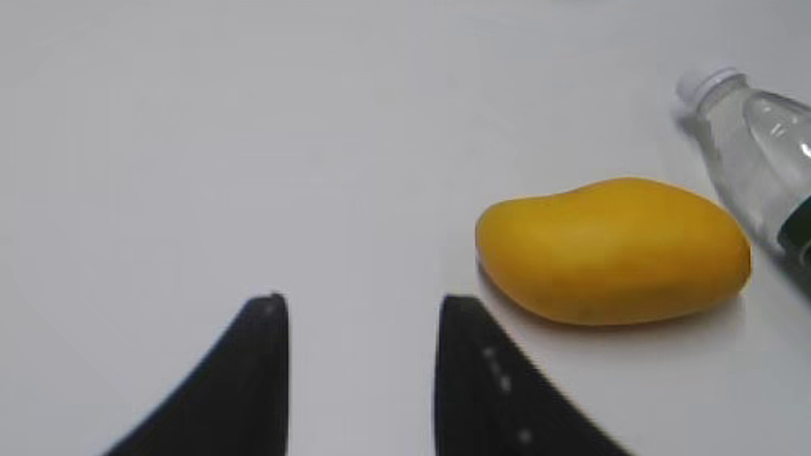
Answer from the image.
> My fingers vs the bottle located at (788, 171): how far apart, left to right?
right: 0.200 m
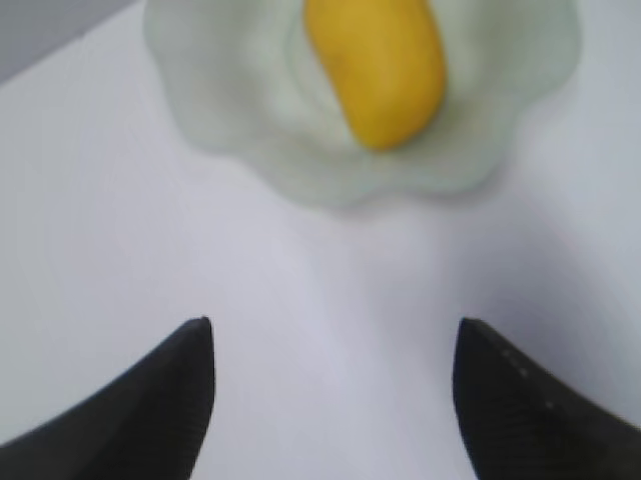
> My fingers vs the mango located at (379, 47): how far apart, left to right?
right: 0.023 m
